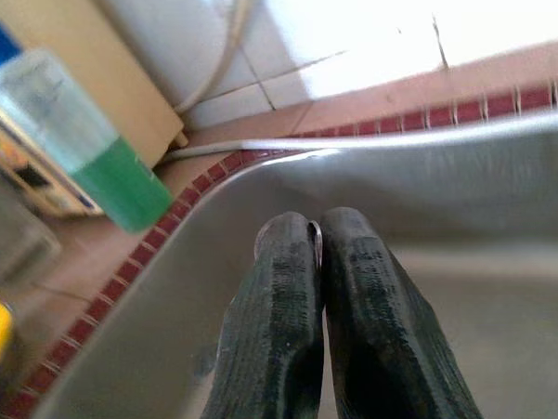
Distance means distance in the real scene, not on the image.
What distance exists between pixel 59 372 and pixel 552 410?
339mm

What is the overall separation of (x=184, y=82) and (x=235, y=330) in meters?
0.441

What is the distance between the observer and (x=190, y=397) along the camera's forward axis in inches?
13.64

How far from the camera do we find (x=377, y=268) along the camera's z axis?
0.222 feet

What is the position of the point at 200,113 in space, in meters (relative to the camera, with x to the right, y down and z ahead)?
(-0.102, -0.124, 0.478)

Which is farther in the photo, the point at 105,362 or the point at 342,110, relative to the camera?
the point at 342,110

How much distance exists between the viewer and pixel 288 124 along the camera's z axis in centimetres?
37.9

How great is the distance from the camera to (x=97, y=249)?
15.06 inches

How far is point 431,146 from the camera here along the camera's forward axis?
260 millimetres

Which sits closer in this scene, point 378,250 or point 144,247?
point 378,250

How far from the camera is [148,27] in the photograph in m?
0.416

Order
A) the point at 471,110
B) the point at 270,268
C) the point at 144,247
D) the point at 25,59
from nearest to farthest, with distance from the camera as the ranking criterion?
the point at 270,268 → the point at 471,110 → the point at 25,59 → the point at 144,247

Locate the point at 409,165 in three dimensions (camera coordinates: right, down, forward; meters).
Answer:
(0.101, -0.034, 0.283)

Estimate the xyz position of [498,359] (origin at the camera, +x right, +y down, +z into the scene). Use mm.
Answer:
(164, 112, 277)

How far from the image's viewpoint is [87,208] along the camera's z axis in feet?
1.307

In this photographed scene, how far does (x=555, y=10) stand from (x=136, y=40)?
410mm

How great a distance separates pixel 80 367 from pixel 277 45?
329 millimetres

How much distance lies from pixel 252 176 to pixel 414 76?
0.175 metres

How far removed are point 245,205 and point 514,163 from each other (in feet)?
0.792

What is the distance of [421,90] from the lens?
0.298 metres

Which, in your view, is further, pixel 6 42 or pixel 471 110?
pixel 6 42

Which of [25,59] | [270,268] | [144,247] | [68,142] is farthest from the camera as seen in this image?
[144,247]

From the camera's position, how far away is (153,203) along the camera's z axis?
1.171 feet
